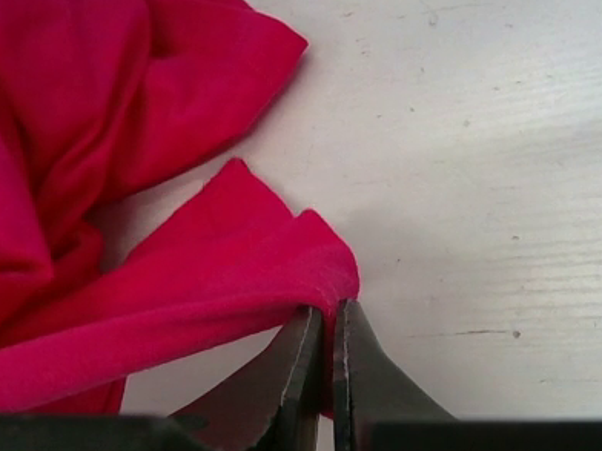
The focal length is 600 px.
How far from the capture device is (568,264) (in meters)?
0.20

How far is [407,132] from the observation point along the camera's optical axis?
0.793 feet

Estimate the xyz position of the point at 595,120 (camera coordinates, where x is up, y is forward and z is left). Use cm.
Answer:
(3.8, 20.9, -10.6)

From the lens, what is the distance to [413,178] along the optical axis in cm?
23.6

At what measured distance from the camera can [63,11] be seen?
0.25 meters

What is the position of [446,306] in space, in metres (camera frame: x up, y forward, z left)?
(-0.030, 0.218, -0.054)

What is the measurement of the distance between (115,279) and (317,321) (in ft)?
0.52

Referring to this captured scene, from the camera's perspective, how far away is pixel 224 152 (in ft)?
0.92

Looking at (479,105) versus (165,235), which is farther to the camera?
(165,235)

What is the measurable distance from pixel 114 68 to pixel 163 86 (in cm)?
2.1

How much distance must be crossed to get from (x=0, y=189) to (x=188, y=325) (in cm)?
10.4

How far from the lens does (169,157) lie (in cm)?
27.3

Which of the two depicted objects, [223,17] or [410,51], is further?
[223,17]

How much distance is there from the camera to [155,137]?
269mm

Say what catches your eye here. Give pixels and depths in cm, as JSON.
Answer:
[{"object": "t-shirt", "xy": [83, 258], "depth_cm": 27.3}]

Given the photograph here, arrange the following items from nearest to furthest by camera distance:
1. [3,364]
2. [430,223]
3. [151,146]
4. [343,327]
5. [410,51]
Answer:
[343,327]
[3,364]
[430,223]
[410,51]
[151,146]

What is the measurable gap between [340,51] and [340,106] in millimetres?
26

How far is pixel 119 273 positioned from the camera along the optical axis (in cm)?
26.4
